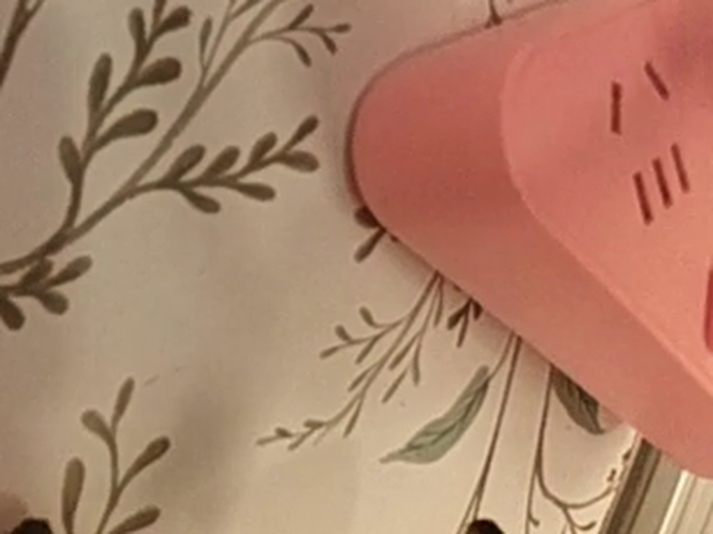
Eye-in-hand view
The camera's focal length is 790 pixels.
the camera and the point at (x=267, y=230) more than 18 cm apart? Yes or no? No.
